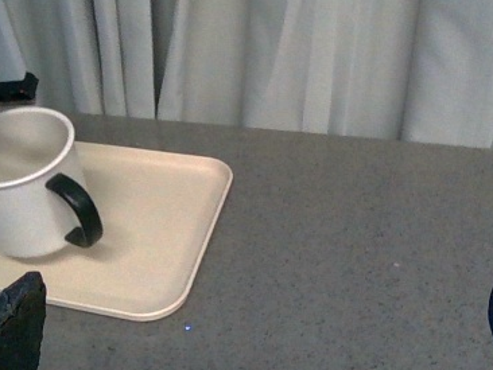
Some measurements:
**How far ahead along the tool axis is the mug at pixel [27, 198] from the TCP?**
25.5 centimetres.

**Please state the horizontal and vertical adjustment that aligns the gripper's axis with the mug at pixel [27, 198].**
Left by 15.4 centimetres, then down by 14.5 centimetres.

